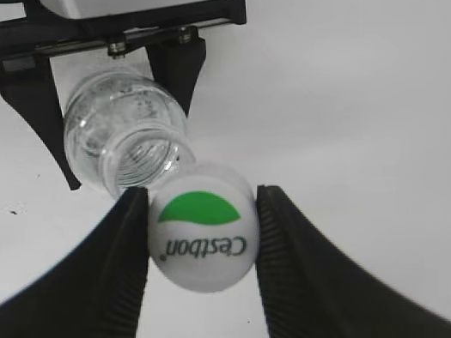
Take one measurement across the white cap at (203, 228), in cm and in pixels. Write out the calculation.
Real size ≈ 2.7 cm
Endpoints: (149, 228), (258, 228)
Size in the image = 258 - 149 = 109 px
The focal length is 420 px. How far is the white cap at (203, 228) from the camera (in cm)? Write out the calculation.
Depth = focal length × real size / size in the image = 420 × 2.7 / 109 = 10.4 cm
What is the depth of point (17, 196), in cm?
29.9
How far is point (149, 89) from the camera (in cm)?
19.6
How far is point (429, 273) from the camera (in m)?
0.38
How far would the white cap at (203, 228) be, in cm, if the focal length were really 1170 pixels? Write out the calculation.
Depth = focal length × real size / size in the image = 1170 × 2.7 / 109 = 29.0 cm
